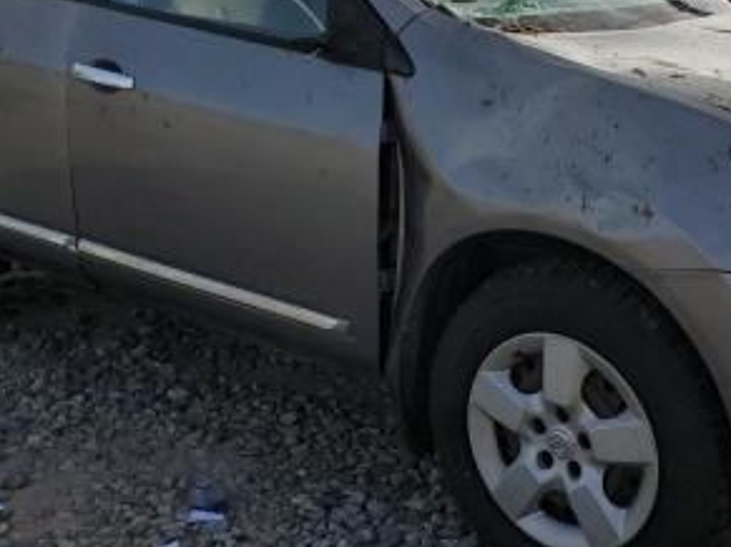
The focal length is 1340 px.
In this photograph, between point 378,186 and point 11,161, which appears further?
point 11,161

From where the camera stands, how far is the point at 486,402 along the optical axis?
2987 millimetres

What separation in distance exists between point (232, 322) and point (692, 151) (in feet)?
4.80

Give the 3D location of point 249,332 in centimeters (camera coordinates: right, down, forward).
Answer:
(-30, 15, 361)

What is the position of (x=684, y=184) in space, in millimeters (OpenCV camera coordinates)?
(632, -175, 2610)

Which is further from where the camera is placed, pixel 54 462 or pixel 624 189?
pixel 54 462

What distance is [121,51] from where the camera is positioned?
3.71 m

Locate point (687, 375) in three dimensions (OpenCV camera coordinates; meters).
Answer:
(0.64, 0.21, 2.65)

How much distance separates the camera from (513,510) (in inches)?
119

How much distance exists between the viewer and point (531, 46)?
299cm

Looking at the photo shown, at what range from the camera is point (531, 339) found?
2875mm

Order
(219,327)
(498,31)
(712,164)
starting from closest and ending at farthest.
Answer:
(712,164)
(498,31)
(219,327)

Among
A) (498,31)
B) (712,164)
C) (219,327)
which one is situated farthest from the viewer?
(219,327)

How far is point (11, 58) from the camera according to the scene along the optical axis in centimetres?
405

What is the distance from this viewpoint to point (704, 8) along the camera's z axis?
3588 millimetres

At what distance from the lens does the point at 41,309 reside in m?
5.09

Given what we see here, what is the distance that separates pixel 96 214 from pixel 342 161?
1.02 meters

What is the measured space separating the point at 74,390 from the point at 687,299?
2.35 m

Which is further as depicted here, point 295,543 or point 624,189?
point 295,543

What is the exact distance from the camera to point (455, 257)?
3016 millimetres

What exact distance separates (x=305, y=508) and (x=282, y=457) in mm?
309

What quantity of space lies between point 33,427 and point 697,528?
7.04 feet

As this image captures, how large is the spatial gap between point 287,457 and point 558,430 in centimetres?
113
